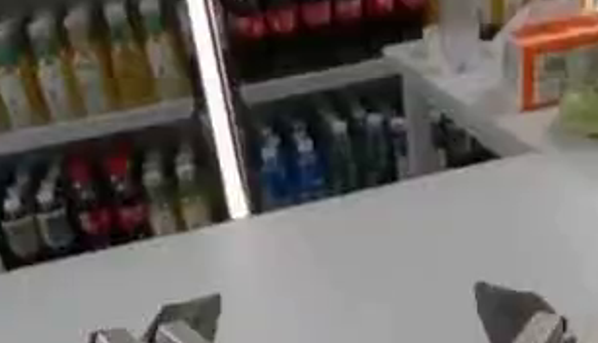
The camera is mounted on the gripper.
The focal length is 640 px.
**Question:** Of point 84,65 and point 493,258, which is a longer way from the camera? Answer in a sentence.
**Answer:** From the camera's viewpoint, the farther of point 84,65 and point 493,258 is point 84,65.

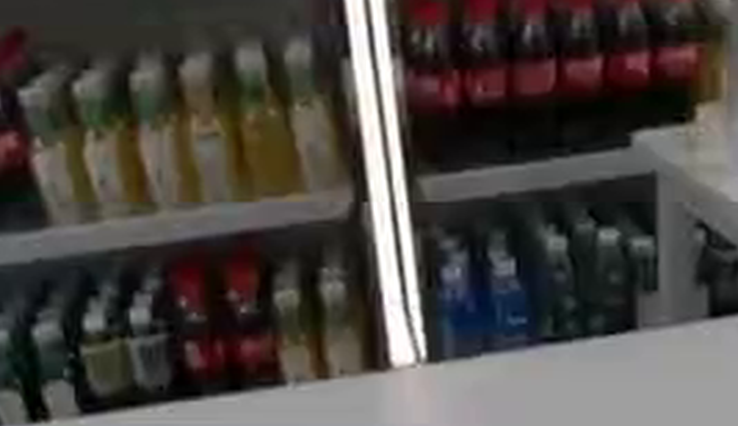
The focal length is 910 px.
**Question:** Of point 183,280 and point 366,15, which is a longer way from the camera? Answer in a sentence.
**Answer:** From the camera's viewpoint, the farther of point 183,280 and point 366,15 is point 183,280.

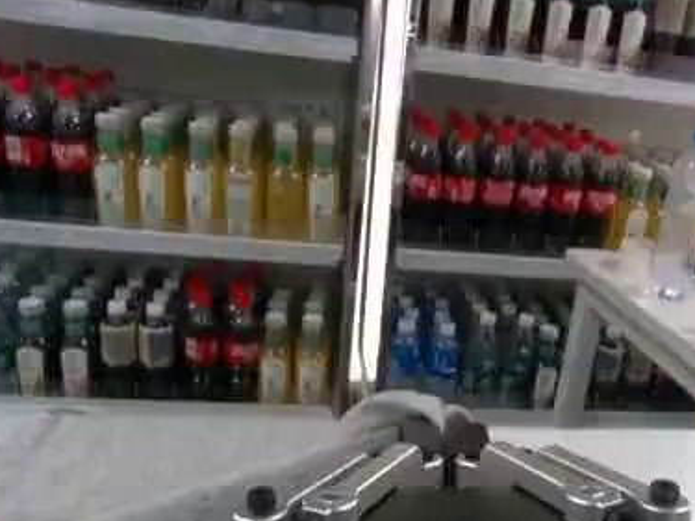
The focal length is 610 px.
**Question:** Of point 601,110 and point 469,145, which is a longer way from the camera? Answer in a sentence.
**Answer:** From the camera's viewpoint, the farther of point 601,110 and point 469,145 is point 601,110.

